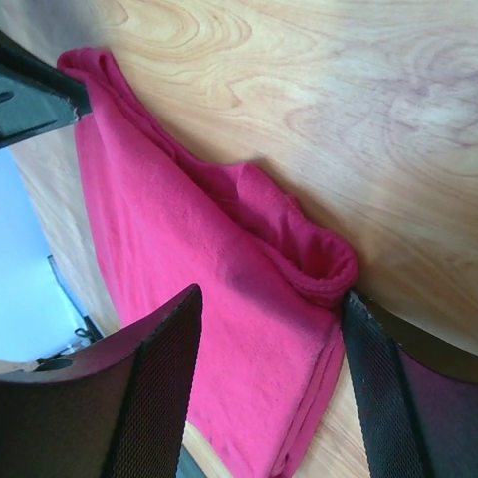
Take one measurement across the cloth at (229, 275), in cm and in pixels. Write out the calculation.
Physical span: about 24.9 cm
Opposite edges: (75, 50), (323, 412)
Span in pixels = sqrt((323 - 75)^2 + (412 - 50)^2) = 439 px
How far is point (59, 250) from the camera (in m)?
0.71
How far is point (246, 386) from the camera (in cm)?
20.7
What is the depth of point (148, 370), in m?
0.09
